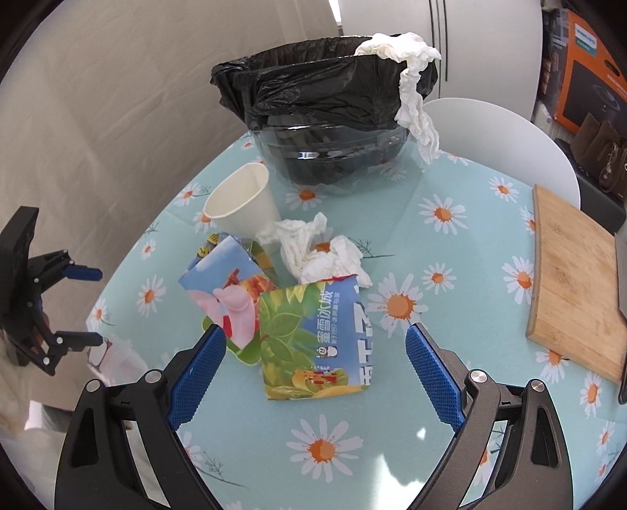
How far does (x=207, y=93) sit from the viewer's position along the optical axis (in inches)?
21.06

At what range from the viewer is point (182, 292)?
285mm

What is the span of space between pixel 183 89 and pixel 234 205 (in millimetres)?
535

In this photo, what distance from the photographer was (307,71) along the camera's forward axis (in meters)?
0.158

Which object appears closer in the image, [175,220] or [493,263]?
[493,263]

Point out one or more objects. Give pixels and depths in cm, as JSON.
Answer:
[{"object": "black-lined bin", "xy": [329, 117], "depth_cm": 19.2}]

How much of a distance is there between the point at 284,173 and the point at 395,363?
255mm

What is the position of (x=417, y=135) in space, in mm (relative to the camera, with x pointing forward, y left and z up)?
(195, -102, 121)

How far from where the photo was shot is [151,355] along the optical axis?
24.3cm

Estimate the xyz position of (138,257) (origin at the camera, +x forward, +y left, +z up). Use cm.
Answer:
(34.7, 30.8, 0.6)

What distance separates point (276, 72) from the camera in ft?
0.536

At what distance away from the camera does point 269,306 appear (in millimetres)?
168

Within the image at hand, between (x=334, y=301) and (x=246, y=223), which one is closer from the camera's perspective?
(x=334, y=301)

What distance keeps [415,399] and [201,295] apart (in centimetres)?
21.1

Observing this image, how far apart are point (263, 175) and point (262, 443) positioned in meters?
0.265

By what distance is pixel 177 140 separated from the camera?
0.536 metres

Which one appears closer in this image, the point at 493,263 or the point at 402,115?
the point at 402,115

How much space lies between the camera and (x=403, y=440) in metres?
0.154
